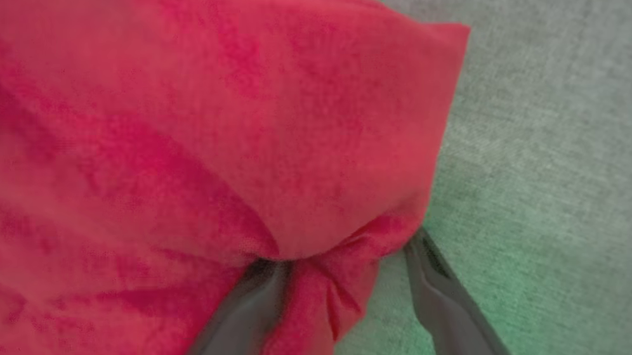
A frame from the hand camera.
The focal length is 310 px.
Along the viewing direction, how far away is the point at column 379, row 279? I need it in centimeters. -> 8.9 cm
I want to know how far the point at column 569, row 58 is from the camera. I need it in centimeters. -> 7.9 cm
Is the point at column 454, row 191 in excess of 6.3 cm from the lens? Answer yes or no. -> yes
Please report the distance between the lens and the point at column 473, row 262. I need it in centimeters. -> 8.4 cm
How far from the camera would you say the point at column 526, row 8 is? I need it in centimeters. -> 7.9 cm
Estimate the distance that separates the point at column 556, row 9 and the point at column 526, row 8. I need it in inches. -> 0.3 in
